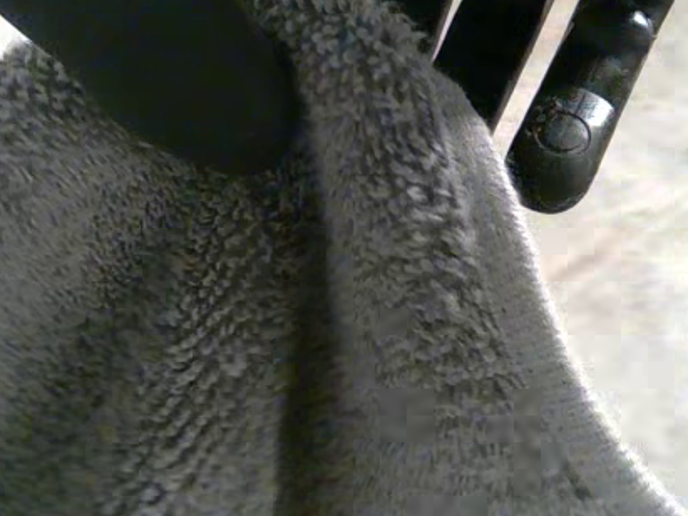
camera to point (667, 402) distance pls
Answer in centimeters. Depth: 63.9 centimeters.
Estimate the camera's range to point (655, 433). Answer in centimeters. The depth is 62.5 centimeters.
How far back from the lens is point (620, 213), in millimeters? Around 741 millimeters.
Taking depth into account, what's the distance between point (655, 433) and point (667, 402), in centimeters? That's roughly 3.3 centimeters.
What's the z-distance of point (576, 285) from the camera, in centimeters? 69.9 centimeters from the camera.
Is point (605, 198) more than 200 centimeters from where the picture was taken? no
